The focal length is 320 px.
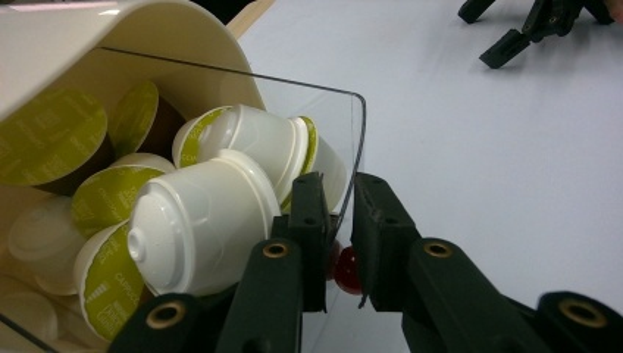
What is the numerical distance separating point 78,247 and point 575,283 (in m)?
0.28

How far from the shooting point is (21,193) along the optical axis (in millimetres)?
143

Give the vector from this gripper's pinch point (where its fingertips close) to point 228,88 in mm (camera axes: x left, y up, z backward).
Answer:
(51, 52, -47)

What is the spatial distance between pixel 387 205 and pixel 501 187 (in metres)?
0.21

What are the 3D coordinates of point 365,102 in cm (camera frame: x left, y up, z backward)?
(-5.8, 8.1, -34.6)

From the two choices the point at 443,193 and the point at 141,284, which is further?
the point at 443,193

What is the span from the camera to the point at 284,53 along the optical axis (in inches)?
17.89

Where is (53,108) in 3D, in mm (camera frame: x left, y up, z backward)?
(111, 29, -135)

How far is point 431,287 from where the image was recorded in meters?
0.06

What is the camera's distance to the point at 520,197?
24.7 cm

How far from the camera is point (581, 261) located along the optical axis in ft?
0.69

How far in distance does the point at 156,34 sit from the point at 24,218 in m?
0.10

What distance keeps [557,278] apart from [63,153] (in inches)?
11.26

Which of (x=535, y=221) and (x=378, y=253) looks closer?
(x=378, y=253)

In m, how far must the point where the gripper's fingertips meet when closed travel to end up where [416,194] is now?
0.17

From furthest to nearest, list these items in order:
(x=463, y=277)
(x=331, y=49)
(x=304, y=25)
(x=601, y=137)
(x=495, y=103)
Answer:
(x=304, y=25), (x=331, y=49), (x=495, y=103), (x=601, y=137), (x=463, y=277)

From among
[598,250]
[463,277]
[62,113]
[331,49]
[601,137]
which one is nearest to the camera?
[463,277]

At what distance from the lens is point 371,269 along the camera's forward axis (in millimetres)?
82

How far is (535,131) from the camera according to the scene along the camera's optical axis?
0.28 metres

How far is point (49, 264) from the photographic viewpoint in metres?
0.14

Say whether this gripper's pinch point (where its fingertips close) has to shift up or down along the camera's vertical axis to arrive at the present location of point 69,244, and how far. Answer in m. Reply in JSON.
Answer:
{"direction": "down", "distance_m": 0.022}

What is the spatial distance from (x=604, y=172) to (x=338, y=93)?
0.822ft

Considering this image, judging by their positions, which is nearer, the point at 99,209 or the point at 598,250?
the point at 99,209

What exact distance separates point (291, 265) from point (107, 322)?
90mm

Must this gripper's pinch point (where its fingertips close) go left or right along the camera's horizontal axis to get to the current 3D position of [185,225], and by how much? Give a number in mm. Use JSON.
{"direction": "left", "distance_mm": 43}

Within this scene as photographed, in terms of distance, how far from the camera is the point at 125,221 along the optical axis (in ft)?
0.43

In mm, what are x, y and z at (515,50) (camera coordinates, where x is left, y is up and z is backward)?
(-198, 123, -308)
